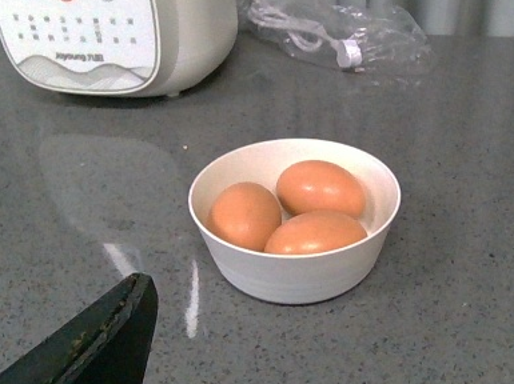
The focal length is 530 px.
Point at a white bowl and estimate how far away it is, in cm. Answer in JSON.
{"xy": [269, 276], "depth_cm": 26.5}
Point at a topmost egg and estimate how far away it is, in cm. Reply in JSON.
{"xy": [310, 186], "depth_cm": 32.5}
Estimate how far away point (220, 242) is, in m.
0.261
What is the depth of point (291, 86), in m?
0.554
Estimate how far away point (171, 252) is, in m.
0.326
